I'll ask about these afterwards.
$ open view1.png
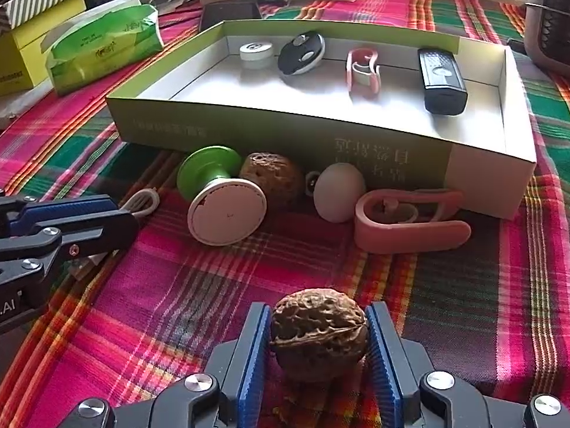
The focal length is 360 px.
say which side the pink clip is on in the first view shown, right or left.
Right
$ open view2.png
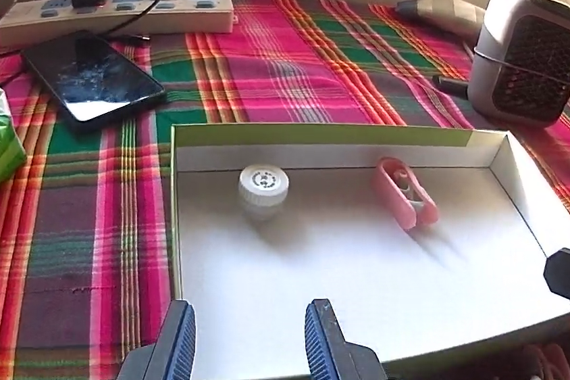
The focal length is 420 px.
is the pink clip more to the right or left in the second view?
Right
